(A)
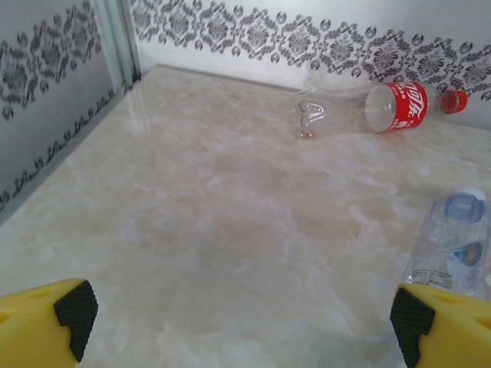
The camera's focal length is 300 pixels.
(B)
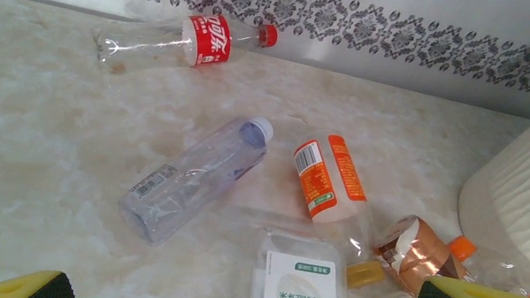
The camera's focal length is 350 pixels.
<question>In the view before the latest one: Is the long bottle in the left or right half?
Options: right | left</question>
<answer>right</answer>
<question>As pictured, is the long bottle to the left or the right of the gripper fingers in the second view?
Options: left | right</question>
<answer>left</answer>
